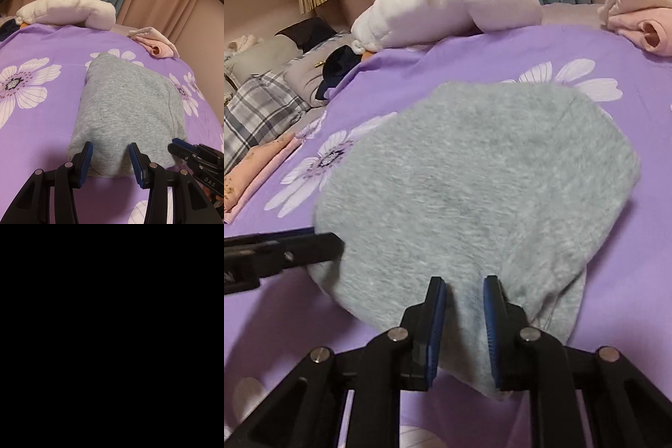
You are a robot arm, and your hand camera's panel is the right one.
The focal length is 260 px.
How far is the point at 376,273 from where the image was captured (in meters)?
0.14

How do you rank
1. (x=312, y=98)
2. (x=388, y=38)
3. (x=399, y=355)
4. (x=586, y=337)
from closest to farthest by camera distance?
(x=399, y=355), (x=586, y=337), (x=388, y=38), (x=312, y=98)

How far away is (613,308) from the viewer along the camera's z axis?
10.6 cm

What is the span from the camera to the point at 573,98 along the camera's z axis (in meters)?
0.14

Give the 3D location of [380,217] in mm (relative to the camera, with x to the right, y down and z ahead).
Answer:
(-42, -4, 157)

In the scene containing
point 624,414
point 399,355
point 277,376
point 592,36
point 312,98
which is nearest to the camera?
point 624,414

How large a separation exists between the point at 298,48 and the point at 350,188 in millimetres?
1382

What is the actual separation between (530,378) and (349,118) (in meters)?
0.55

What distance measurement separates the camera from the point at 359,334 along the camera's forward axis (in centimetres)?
15.3

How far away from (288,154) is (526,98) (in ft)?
1.79

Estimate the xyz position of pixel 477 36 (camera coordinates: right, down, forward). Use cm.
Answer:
(5.3, -38.2, 42.3)

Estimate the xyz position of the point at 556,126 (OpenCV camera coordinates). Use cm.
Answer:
(6.5, -6.0, 14.0)

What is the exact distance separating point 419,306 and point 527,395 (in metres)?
0.07

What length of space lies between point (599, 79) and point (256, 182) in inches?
25.96

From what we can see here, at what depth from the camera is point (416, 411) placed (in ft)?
0.36

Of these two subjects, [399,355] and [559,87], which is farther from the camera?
[559,87]

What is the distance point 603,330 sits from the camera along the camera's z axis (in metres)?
0.10

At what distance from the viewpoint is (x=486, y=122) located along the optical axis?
0.538 ft

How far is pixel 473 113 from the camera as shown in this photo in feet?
0.56

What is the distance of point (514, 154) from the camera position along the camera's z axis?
148 millimetres

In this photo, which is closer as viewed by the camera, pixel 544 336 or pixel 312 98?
pixel 544 336

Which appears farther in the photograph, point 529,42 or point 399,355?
point 529,42

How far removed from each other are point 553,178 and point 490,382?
107 millimetres
